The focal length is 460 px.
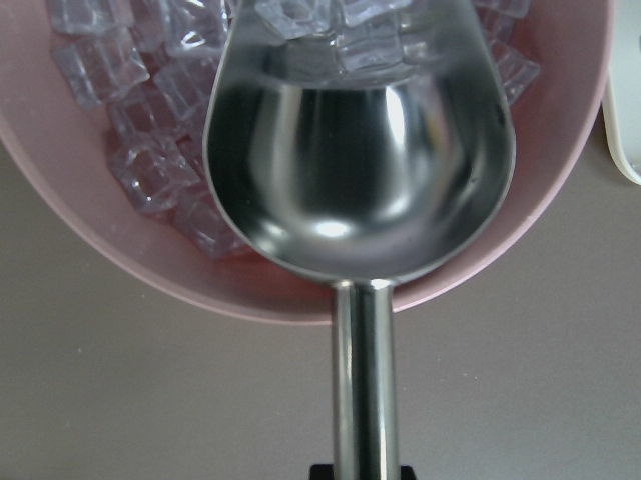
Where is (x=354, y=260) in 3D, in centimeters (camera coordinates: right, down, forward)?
(1.0, 0.7, 14.2)

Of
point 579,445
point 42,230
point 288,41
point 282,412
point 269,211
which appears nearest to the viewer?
point 269,211

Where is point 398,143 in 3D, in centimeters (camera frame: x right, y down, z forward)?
(2.7, -3.3, 16.1)

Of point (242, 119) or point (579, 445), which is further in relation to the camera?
point (579, 445)

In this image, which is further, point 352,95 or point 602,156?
point 602,156

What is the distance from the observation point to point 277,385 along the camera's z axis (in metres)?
0.25

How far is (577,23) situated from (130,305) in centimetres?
22.6

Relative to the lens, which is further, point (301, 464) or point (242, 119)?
point (301, 464)

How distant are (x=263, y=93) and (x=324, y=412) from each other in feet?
0.57

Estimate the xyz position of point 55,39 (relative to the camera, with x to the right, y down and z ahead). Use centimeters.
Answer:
(-9.8, -7.4, 17.0)

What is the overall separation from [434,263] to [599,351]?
0.20m

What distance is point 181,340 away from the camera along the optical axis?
0.780ft

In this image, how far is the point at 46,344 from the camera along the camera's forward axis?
22.7cm

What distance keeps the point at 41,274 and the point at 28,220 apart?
1.04 inches

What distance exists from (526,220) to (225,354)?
0.532ft

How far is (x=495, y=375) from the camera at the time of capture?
0.27m

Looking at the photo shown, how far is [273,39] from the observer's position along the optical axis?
0.18 m

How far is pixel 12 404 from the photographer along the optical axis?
227mm

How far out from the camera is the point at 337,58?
0.18 meters

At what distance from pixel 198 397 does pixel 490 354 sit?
0.542 feet

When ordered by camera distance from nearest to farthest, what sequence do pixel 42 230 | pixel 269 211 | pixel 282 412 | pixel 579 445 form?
pixel 269 211, pixel 42 230, pixel 282 412, pixel 579 445

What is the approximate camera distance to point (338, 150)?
16.0cm

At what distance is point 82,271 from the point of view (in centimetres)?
22.5
